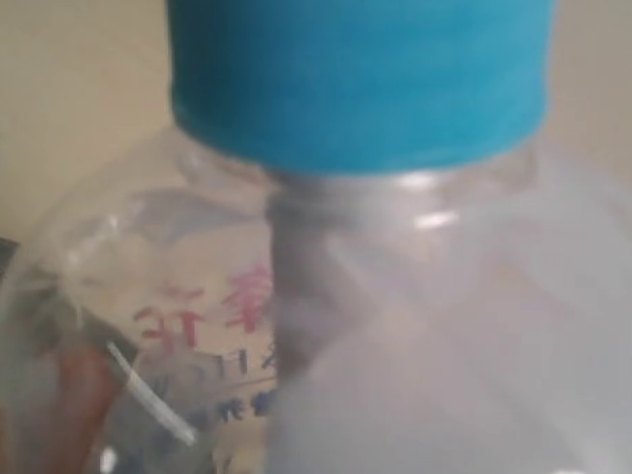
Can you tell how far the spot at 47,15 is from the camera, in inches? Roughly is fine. Its depth is about 21 inches.
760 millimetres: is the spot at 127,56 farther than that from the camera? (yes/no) No.
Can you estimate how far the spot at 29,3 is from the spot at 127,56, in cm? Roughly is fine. I'd say 10 centimetres.
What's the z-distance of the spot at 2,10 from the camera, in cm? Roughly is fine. The depth is 51 centimetres.
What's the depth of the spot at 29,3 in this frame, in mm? 531 millimetres, roughly.
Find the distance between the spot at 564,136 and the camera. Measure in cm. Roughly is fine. Roughly 39 centimetres.
